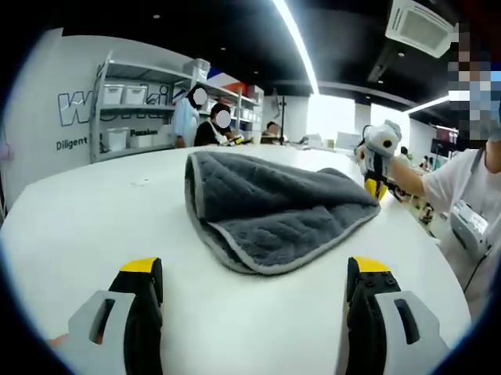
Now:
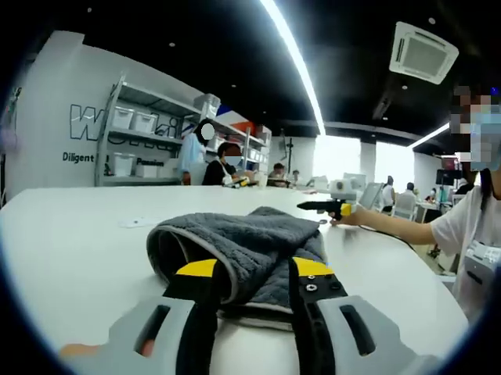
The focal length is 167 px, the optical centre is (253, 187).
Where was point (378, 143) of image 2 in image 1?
[373, 105]
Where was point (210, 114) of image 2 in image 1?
[201, 78]
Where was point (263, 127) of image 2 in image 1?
[255, 87]
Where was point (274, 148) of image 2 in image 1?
[267, 107]
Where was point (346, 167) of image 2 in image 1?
[340, 126]
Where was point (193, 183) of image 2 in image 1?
[188, 145]
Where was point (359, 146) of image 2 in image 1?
[354, 107]
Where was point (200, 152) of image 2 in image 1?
[193, 116]
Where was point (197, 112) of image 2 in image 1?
[187, 77]
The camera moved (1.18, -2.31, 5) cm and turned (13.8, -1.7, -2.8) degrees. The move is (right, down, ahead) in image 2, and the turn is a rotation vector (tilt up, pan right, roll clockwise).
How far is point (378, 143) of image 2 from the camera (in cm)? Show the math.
Same point in image 1: (373, 105)
Lens distortion: too large to triangulate
Depth by eye ≈ 456.8 cm
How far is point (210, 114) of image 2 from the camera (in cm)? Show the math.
Same point in image 1: (201, 78)
Lens distortion: too large to triangulate
Depth by eye ≈ 272.8 cm
